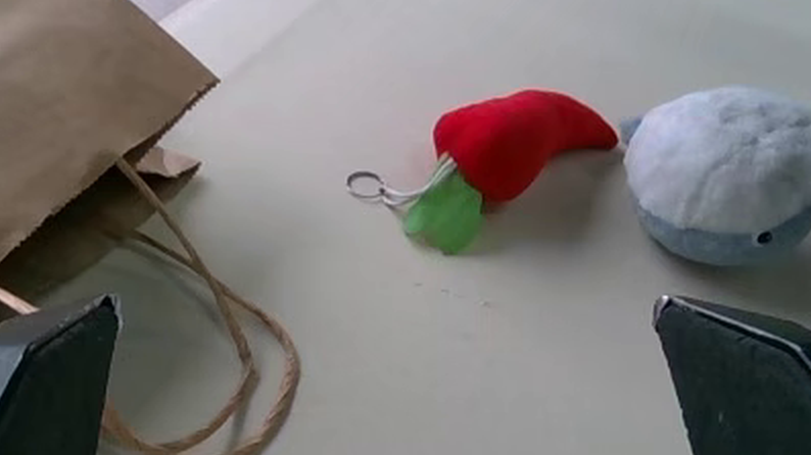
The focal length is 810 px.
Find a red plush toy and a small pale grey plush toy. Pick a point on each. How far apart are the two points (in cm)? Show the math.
Red plush toy: pixel (497, 141), depth ≈ 31.2 cm
Small pale grey plush toy: pixel (732, 162), depth ≈ 29.4 cm
Difference in the image plane ≈ 8.3 cm
Depth difference = 31.2 - 29.4 = 1.8 cm
Distance = sqrt(difference in the image plane^2 + depth difference^2) = sqrt(8.3^2 + 1.8^2) = 8.5 cm
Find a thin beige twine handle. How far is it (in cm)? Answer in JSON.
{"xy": [170, 453], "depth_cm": 24.8}
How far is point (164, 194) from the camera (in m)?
0.325
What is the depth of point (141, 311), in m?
0.285
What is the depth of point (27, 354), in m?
0.078
